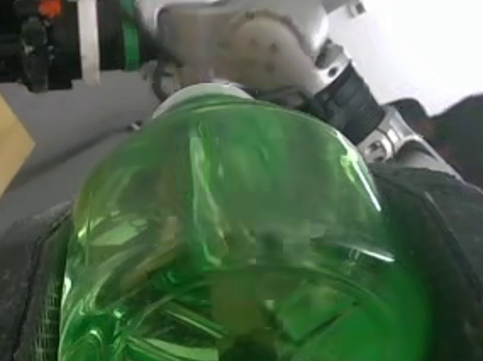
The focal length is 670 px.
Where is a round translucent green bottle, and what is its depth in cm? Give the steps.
Location: (248, 316)
Edges: (67, 267), (423, 295)
Apparent span = √((423 − 67)² + (295 − 267)²) = 357 px
Actual span ≈ 4.1 cm
Depth = focal length × actual span / apparent span = 670 × 4.1 / 357 = 7.7 cm
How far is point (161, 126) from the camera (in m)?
0.087
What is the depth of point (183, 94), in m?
0.094
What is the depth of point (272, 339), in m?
0.078
